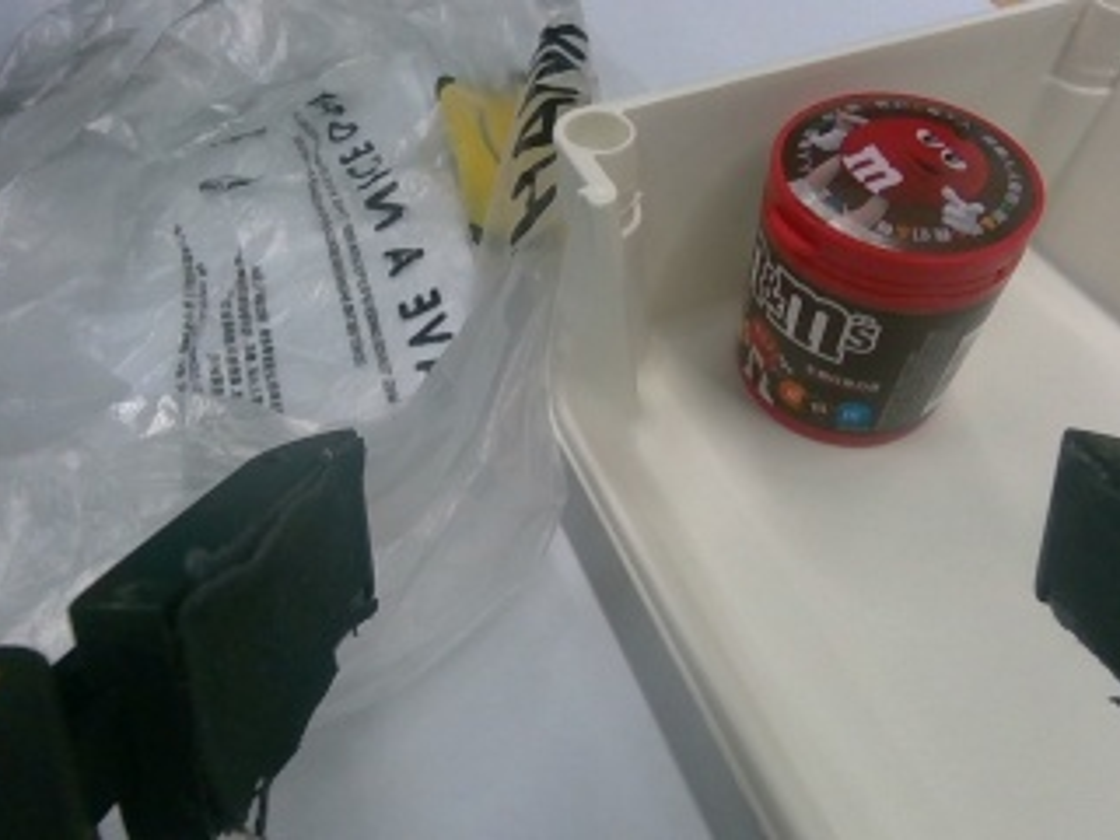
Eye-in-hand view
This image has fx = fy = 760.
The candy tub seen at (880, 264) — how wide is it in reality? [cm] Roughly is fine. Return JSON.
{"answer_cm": 6}
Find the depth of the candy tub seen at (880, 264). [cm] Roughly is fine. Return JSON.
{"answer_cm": 17}
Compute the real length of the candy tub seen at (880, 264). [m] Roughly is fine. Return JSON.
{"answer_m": 0.09}
